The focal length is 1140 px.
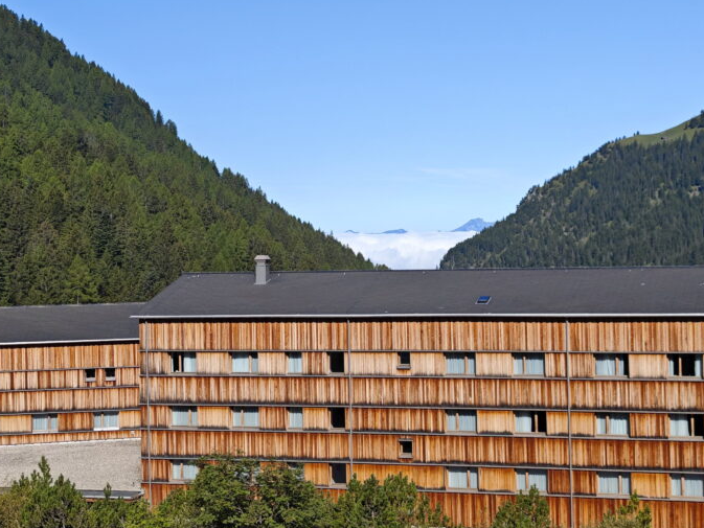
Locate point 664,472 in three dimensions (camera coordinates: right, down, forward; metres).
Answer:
(16.03, 10.68, 58.47)

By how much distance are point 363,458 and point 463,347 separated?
27.5ft

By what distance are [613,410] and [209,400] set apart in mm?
22715

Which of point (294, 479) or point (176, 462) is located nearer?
point (294, 479)

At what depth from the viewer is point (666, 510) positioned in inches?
2297

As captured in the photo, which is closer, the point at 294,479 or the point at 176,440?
the point at 294,479

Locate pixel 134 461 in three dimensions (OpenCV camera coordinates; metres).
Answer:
(-13.90, 12.64, 74.02)

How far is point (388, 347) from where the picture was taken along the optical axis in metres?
63.0

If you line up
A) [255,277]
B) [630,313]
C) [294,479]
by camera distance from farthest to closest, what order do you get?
[255,277]
[630,313]
[294,479]

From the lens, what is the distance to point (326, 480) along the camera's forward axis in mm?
63721

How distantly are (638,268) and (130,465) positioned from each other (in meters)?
33.9

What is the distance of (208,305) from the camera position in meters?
66.7

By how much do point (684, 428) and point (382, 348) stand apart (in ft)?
54.2

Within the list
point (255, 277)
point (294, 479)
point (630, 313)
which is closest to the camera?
point (294, 479)

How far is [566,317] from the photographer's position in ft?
196

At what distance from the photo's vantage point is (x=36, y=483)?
50.4 metres

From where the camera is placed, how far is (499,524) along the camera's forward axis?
48059 mm

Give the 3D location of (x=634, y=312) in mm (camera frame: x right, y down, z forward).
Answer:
(14461, 2474, 58206)

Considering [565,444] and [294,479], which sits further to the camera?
[565,444]

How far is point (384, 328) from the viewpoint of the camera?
6302 cm

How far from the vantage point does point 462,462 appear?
202 ft

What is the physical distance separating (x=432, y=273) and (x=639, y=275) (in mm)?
12633

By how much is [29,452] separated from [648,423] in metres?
42.6
